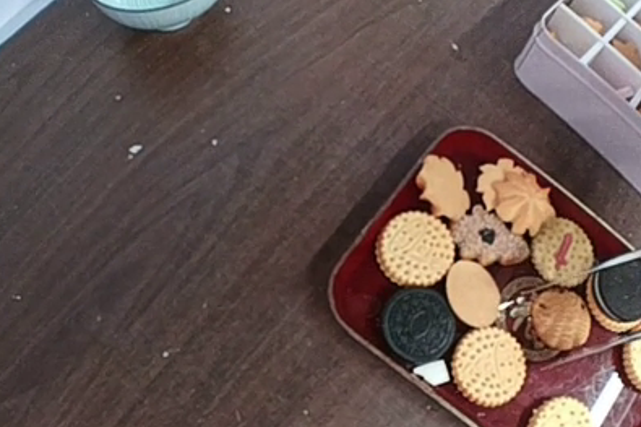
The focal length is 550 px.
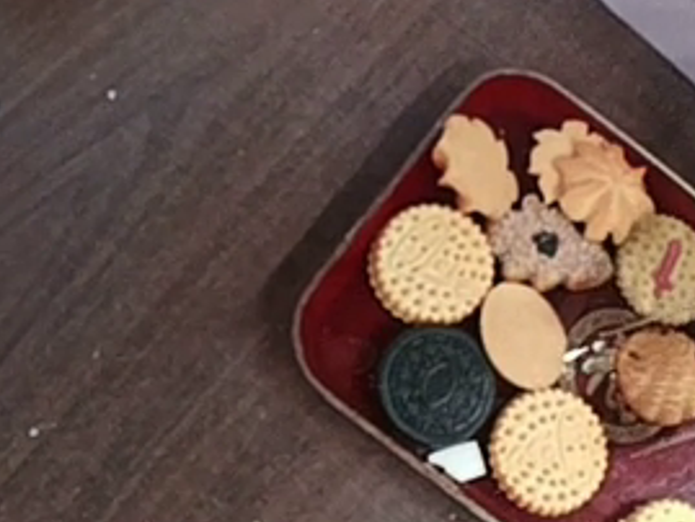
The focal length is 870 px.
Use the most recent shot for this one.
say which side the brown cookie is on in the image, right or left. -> right
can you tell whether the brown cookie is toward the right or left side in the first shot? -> right
